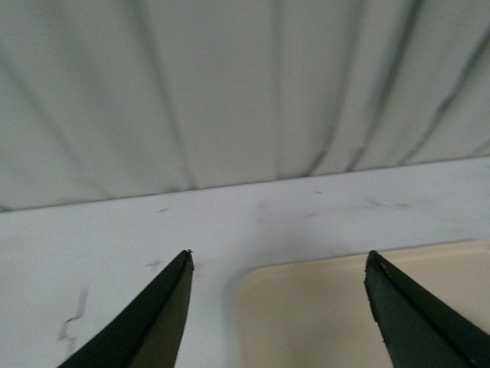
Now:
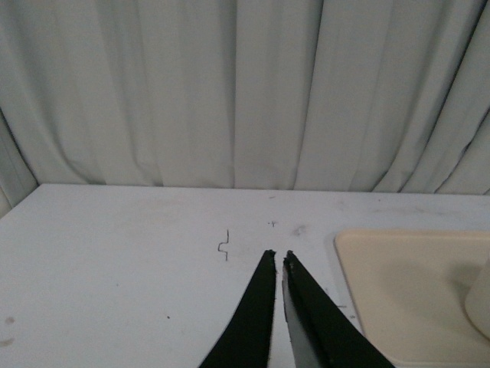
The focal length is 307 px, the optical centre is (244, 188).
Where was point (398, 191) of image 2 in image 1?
[347, 170]
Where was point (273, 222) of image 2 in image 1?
[155, 262]
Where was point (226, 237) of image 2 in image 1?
[78, 305]
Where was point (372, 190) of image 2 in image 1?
[310, 174]
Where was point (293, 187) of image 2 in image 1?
[196, 187]
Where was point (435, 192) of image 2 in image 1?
[400, 165]
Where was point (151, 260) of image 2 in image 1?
out of view
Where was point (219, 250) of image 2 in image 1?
[62, 336]
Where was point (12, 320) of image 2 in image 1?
out of view
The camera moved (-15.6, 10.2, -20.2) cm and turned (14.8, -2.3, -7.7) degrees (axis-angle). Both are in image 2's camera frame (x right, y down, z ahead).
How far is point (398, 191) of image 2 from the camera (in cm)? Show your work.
Match in image 1: (347, 170)
Lens distortion: small
With the camera's turn undone = (347, 170) rotated by (-14.8, 2.3, 7.7) degrees = (360, 266)
Parallax in y = 266 - 191 = 75 px
Pixels from centre = 266 - 188 = 78 px
Depth = (focal length * move down - pixels from centre * move ahead) / parallax = (307 * 10.2 - 78 * (-20.2)) / 75 = (3131.4 - (-1575.6)) / 75 = 4707 / 75 = 62.8 cm
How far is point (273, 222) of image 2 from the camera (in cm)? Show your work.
Match in image 1: (155, 262)
Lens distortion: small
With the camera's turn undone = (155, 262) rotated by (-14.8, 2.3, 7.7) degrees = (145, 338)
Parallax in x = 145 - 273 = -128 px
Pixels from centre = 145 - 244 = -99 px
Depth = (focal length * move right - pixels from centre * move ahead) / parallax = (307 * (-15.6) - (-99) * (-20.2)) / (-128) = (-4789.2 - 1999.8) / (-128) = -6789 / (-128) = 53.0 cm
